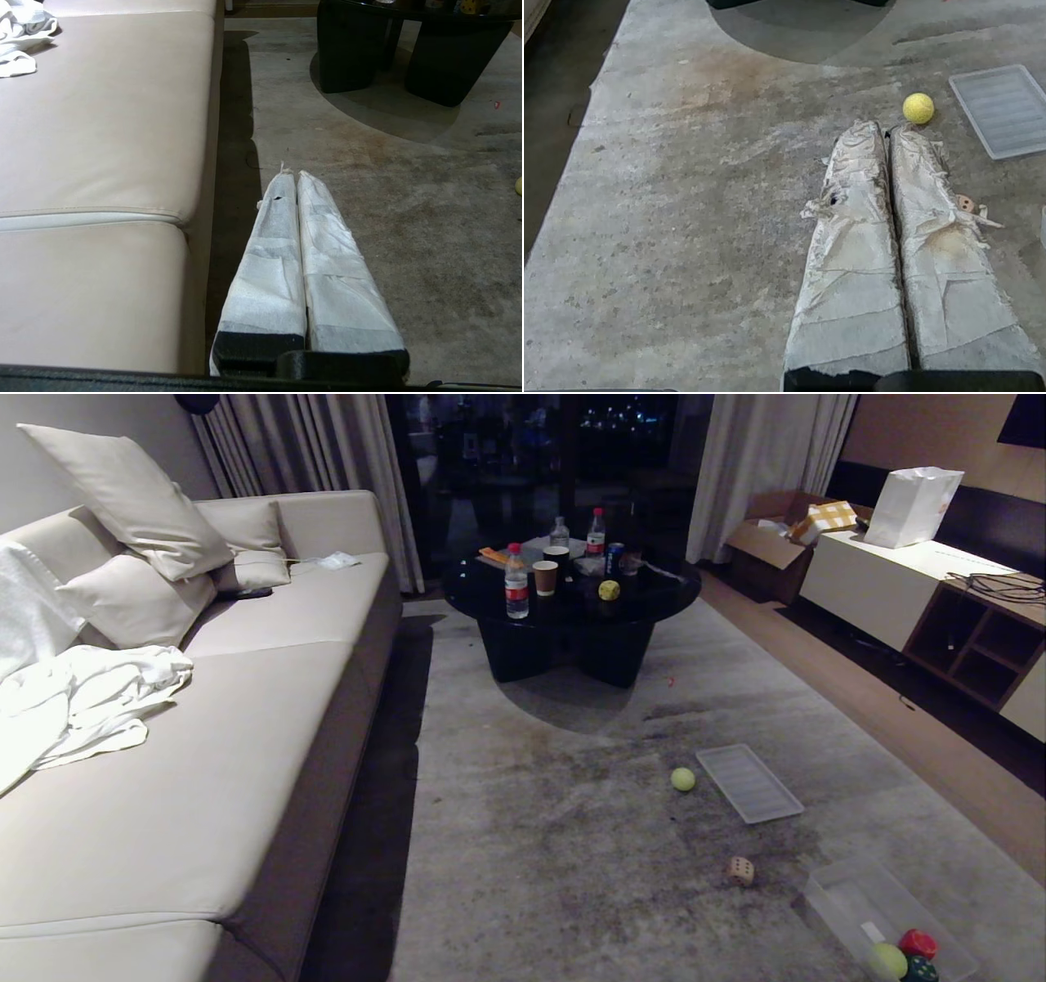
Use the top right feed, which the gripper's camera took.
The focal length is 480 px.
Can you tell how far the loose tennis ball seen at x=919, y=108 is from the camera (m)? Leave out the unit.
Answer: 0.97
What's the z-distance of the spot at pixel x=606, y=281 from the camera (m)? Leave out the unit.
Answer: 0.92
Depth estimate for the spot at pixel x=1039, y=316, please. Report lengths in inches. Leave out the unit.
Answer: 28
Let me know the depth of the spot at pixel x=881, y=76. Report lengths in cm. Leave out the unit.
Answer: 114
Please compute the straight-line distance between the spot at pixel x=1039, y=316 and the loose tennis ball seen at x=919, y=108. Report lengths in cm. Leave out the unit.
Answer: 47
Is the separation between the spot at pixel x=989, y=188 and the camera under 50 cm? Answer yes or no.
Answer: No.
